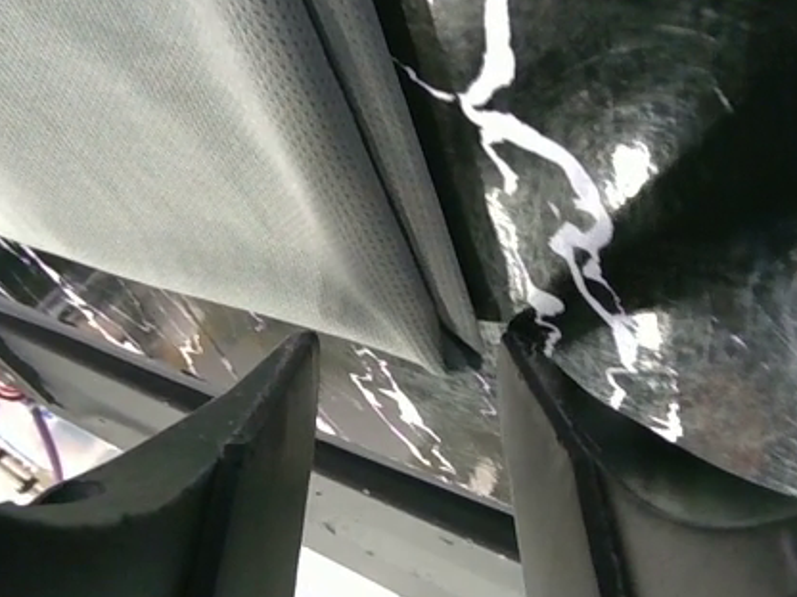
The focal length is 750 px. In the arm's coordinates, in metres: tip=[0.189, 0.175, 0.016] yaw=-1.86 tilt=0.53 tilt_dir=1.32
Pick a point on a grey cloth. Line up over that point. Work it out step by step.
Grey cloth: pixel (56, 33)
Going straight down, the gripper lands at: (406, 348)
Error right in the image ≈ -0.070 m
Error up in the image ≈ 0.051 m
Image right, in the arm's axes = (cos(yaw), sin(yaw)) = (cos(-1.86), sin(-1.86)) = (-0.285, -0.958)
Image up, in the arm's axes = (-sin(yaw), cos(yaw)) = (0.958, -0.285)
Move = error right · image right + error up · image up = -0.070 · (-0.285, -0.958) + 0.051 · (0.958, -0.285) = (0.069, 0.053) m
New position = tip + move = (0.189, 0.175) + (0.069, 0.053) = (0.258, 0.228) m
Distance to move = √(0.069² + 0.053²) = 0.087 m
Lined up to begin with (within 0.02 m)? 0.087 ≥ 0.02, so no
